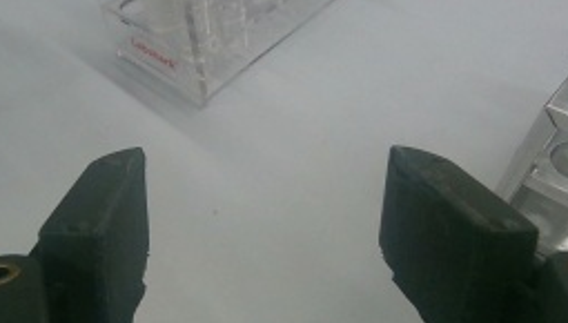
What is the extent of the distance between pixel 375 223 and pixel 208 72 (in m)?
0.113

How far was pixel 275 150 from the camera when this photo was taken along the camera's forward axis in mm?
245

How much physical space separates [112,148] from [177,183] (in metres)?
0.044

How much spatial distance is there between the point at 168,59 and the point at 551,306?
0.726ft

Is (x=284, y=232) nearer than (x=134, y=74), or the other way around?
(x=284, y=232)

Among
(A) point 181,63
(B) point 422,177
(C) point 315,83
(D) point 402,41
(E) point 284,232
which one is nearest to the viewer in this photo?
(B) point 422,177

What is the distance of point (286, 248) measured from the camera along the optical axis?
210mm

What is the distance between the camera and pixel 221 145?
24.7 centimetres

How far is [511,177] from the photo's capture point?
0.188 metres

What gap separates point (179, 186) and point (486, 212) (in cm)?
17.1

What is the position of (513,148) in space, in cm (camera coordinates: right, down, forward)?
(10.9, -0.6, 24.7)

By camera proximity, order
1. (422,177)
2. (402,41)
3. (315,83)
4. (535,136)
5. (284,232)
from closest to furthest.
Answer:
(422,177) < (535,136) < (284,232) < (315,83) < (402,41)

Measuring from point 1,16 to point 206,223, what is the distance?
0.228m

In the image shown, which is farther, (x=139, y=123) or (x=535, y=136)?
(x=139, y=123)

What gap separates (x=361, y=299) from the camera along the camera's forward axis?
0.196 metres

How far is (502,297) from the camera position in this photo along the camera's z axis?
8.0 cm

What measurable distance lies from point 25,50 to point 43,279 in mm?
278

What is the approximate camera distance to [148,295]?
0.195 metres

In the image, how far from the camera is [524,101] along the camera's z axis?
10.48 inches

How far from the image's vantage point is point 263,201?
22.6 cm

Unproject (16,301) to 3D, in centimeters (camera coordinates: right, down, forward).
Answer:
(-3.7, 1.9, 6.2)

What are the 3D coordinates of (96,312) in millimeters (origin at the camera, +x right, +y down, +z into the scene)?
(-30, 24, 73)

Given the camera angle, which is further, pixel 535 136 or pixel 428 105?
pixel 428 105
